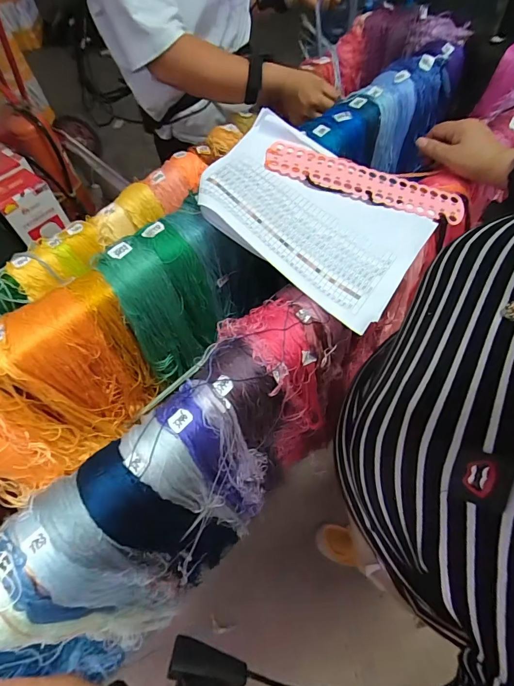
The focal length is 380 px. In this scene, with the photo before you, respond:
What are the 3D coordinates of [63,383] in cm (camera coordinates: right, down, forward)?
(-24.3, 5.1, 47.4)

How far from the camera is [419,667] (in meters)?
1.04

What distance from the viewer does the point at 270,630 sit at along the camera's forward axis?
3.705 ft

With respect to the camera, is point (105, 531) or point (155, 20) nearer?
point (105, 531)

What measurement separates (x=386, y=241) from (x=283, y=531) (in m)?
1.11

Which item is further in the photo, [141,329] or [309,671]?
[309,671]

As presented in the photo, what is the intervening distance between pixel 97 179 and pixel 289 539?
62.12 inches

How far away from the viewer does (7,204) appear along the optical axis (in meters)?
1.03

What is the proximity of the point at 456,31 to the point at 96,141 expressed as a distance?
2.34 metres

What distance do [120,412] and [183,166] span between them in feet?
1.48

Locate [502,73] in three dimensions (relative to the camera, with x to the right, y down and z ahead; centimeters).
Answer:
(46.7, -51.2, 72.1)

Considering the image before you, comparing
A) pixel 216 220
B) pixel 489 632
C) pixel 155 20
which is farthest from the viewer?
pixel 155 20

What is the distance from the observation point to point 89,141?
8.018ft

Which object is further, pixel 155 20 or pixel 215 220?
pixel 155 20

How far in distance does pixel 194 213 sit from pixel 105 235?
8.59 inches

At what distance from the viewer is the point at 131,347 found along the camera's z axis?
1.765 feet

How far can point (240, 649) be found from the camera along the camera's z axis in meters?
1.09

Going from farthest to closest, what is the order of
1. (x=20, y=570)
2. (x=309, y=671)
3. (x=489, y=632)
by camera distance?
1. (x=309, y=671)
2. (x=20, y=570)
3. (x=489, y=632)

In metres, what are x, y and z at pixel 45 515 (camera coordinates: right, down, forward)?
(-0.211, 0.173, 0.379)

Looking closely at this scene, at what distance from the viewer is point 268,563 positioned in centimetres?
124.7

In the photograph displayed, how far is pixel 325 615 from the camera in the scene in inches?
45.40

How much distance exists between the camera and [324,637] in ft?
3.65

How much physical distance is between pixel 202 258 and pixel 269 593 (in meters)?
1.13
